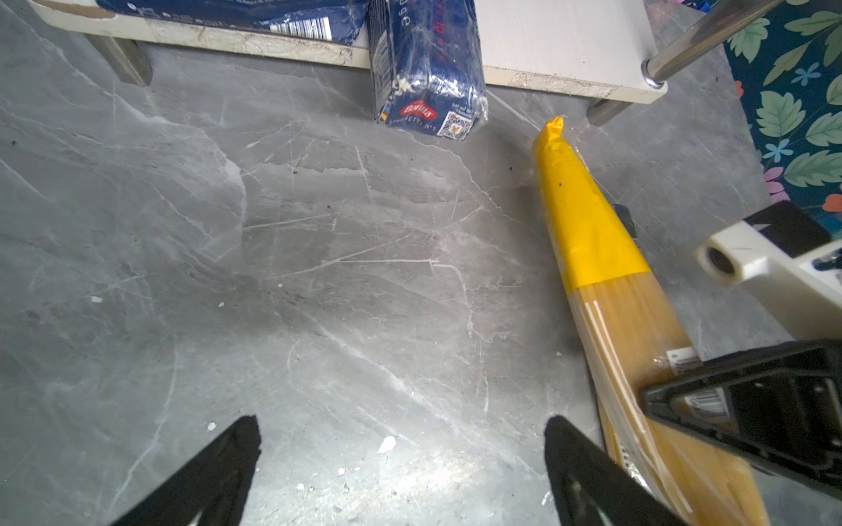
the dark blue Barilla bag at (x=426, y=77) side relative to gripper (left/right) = right
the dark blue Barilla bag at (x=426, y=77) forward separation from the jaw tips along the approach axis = 12.9 cm
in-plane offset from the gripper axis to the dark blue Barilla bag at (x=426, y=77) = right by 1.4 cm, up by 10.2 cm
